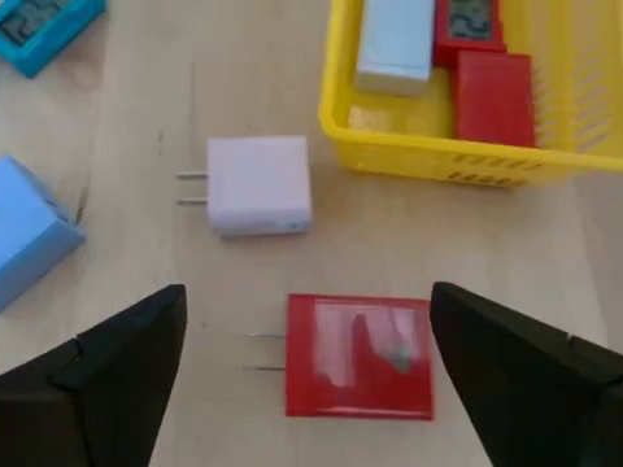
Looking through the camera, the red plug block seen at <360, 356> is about 15.9 cm away.
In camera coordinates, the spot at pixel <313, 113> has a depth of 21.5 cm.
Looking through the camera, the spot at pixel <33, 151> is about 20.0 cm away.
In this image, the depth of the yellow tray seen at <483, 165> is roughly 17.4 cm.
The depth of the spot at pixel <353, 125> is 21.2 cm.
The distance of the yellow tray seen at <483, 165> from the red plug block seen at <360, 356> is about 9.0 cm.
